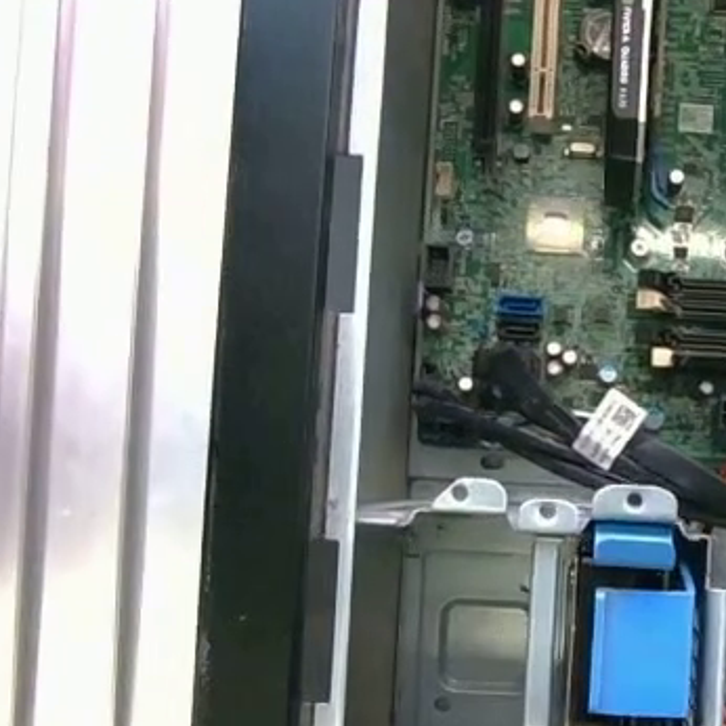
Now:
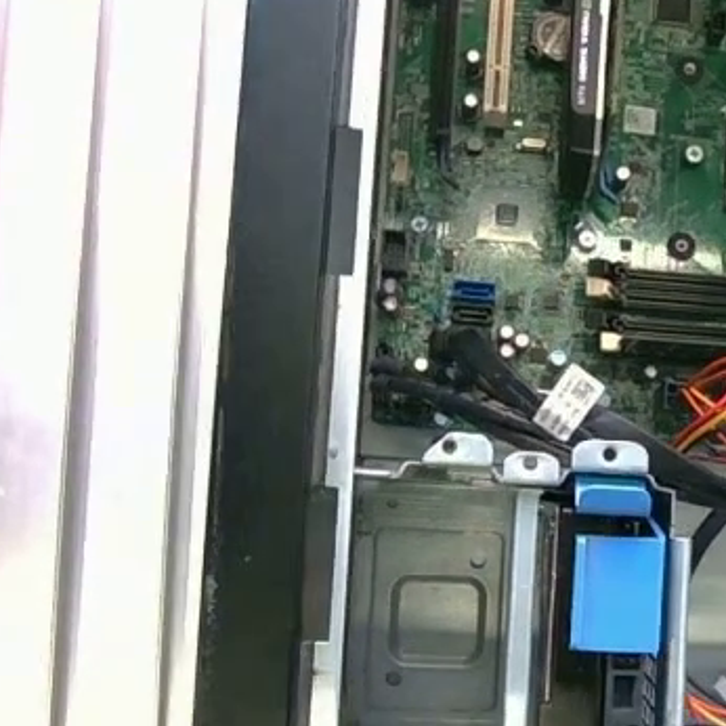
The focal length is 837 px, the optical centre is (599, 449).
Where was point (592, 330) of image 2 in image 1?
[645, 344]
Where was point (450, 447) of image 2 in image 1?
[460, 494]
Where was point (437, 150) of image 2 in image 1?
[482, 159]
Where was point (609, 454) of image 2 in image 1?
[634, 500]
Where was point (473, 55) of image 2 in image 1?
[518, 59]
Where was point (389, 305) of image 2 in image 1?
[432, 322]
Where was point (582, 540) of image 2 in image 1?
[601, 595]
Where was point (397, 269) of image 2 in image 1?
[441, 285]
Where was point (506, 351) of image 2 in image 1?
[554, 368]
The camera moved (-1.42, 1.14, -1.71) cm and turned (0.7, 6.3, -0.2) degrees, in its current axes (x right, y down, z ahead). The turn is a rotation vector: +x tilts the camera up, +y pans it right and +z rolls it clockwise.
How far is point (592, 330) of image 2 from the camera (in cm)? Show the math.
Match in image 1: (645, 344)
Lens distortion: small
Corrected for the turn = (645, 344) rotated by (-0.7, -6.3, 0.2) degrees = (553, 354)
Shift in x = 553 - 592 = -39 px
Pixels from centre = 553 - 599 = -46 px
Depth = (focal length * move right - pixels from centre * move ahead) / shift = (837 * (-1.42) - (-46) * (-1.71)) / (-39) = (-1188.54 - 78.66) / (-39) = -1267.2 / (-39) = 32.5 cm
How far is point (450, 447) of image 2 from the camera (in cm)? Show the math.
Match in image 1: (460, 494)
Lens distortion: small
Corrected for the turn = (460, 494) rotated by (-0.7, -6.3, 0.2) degrees = (363, 505)
Shift in x = 363 - 450 = -87 px
Pixels from centre = 363 - 599 = -236 px
Depth = (focal length * move right - pixels from centre * move ahead) / shift = (837 * (-1.42) - (-236) * (-1.71)) / (-87) = (-1188.54 - 403.56) / (-87) = -1592.1 / (-87) = 18.3 cm
